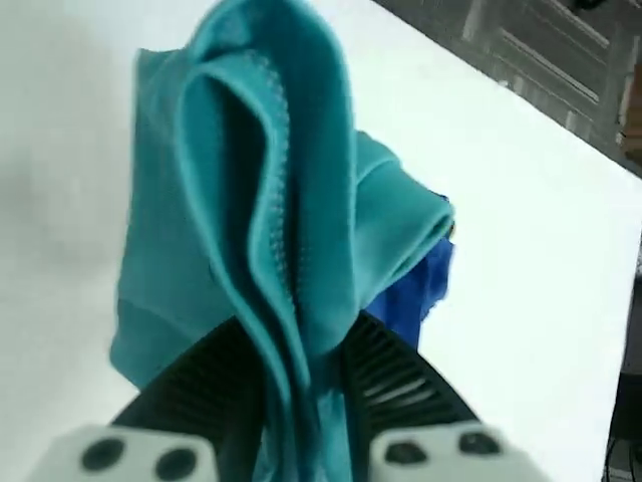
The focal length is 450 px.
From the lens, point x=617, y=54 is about 161.5 centimetres away.
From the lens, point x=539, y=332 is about 40.4 centimetres away.
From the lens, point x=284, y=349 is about 10.7 centimetres away.
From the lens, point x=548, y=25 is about 149.0 centimetres away.
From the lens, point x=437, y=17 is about 131.8 centimetres away.
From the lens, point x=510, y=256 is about 39.9 centimetres away.
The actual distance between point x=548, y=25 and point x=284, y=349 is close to 172.5 centimetres.
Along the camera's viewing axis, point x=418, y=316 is 30.0 centimetres out.
